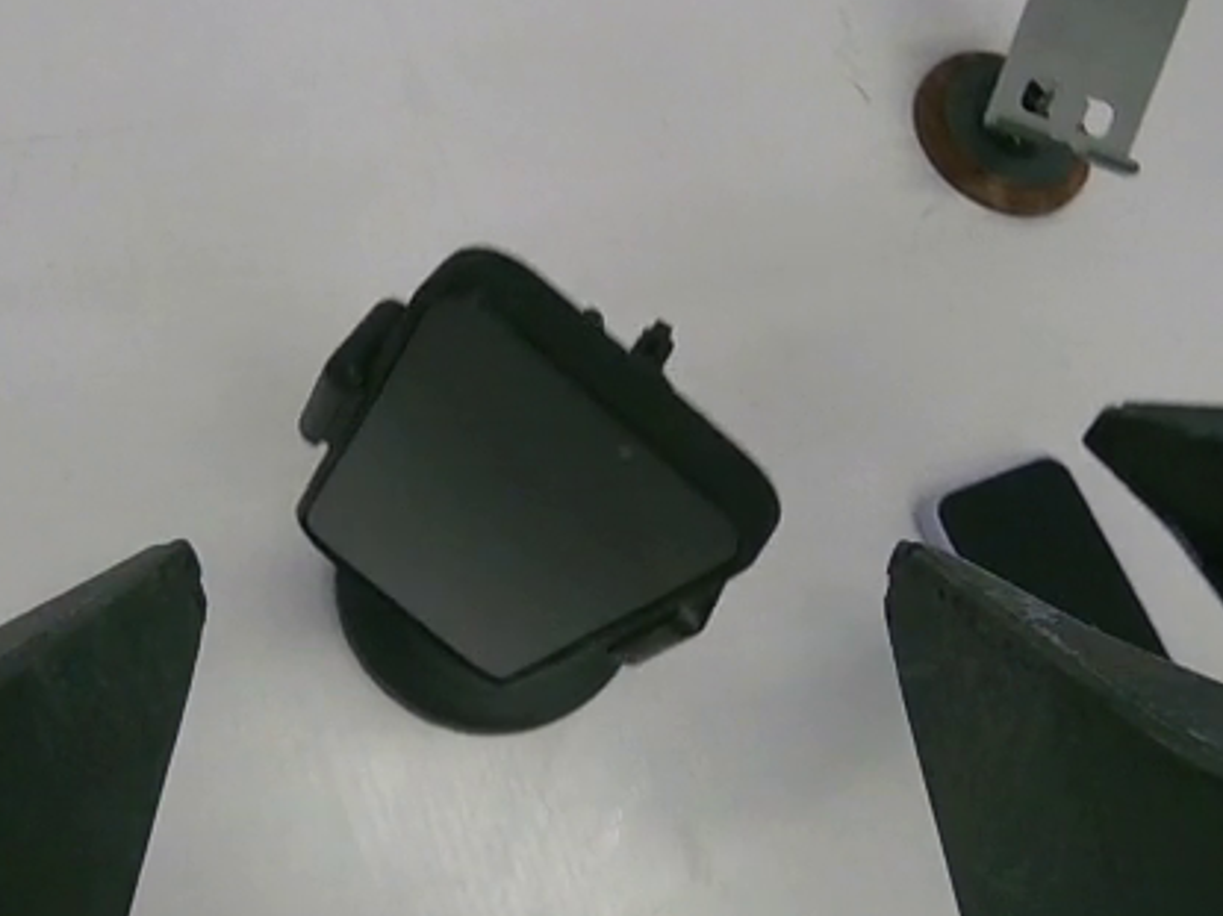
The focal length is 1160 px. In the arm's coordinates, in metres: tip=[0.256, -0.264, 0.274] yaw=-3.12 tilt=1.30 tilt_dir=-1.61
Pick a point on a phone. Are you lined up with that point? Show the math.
Phone: at (531, 481)
Where the gripper would land if lowered vertically: (373, 794)
Offset right in the image ≈ 0.013 m
Offset up in the image ≈ 0.039 m
Image right, in the arm's axes = (cos(yaw), sin(yaw)) = (cos(-3.12), sin(-3.12)) = (-1.000, -0.022)
Image up, in the arm's axes = (-sin(yaw), cos(yaw)) = (0.022, -1.000)
Move = offset right × image right + offset up × image up = 0.013 × (-1.000, -0.022) + 0.039 × (0.022, -1.000) = (-0.012, -0.039) m
New position = tip + move = (0.256, -0.264) + (-0.012, -0.039) = (0.244, -0.303) m
Length of the move = √((-0.012)² + (-0.039)²) = 0.041 m
Lined up (within 0.02 m)? 0.041 ≥ 0.02, so no
